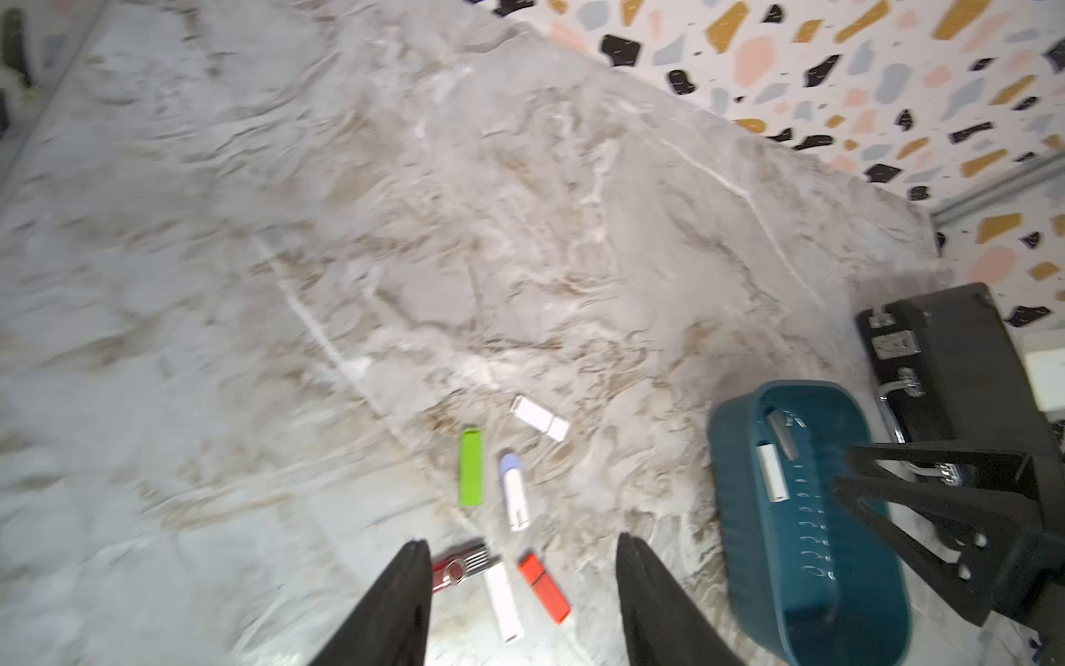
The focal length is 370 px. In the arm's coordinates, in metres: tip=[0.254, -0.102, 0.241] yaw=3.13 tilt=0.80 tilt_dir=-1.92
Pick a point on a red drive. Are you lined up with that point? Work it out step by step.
Red drive: at (530, 567)
Where the gripper would land if lowered straight down: (436, 489)
Gap right in the image: about 0.080 m
Gap up in the image: about -0.059 m
Image right, in the arm's axes = (cos(yaw), sin(yaw)) = (cos(3.13), sin(3.13)) = (-1.000, 0.012)
Image up, in the arm's axes = (-sin(yaw), cos(yaw)) = (-0.012, -1.000)
Move = gap right * image right + gap up * image up = 0.080 * (-1.000, 0.012) + (-0.059) * (-0.012, -1.000) = (-0.079, 0.060) m
New position = tip + move = (0.254, -0.102) + (-0.079, 0.060) = (0.175, -0.042) m
Length of the move = sqrt((-0.079)^2 + 0.060^2) = 0.099 m
Lined up (within 0.02 m)? 0.099 >= 0.02, so no
